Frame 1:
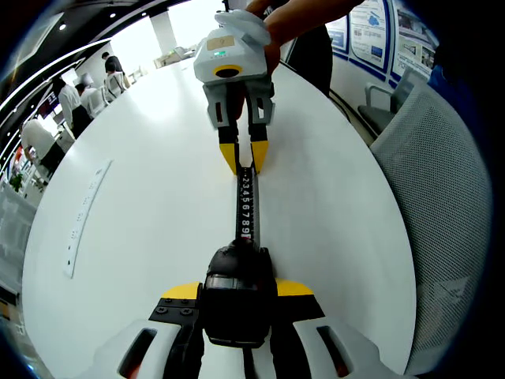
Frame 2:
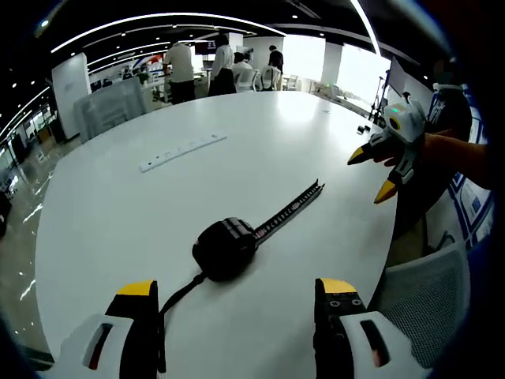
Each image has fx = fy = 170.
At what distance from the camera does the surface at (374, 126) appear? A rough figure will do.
Depth: 974 mm.
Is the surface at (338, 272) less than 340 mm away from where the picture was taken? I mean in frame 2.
yes
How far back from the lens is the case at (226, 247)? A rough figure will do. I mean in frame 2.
Estimated at 185 mm.
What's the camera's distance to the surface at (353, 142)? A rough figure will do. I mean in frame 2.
The camera is 608 mm from the surface at (353, 142).
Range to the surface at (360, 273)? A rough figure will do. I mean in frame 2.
Roughly 224 mm.
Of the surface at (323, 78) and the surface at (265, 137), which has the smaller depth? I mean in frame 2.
That would be the surface at (265, 137).
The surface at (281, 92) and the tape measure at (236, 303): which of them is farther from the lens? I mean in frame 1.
The more distant is the surface at (281, 92).
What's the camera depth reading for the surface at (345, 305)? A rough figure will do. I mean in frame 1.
About 128 mm.
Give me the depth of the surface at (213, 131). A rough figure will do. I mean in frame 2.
547 mm or so.
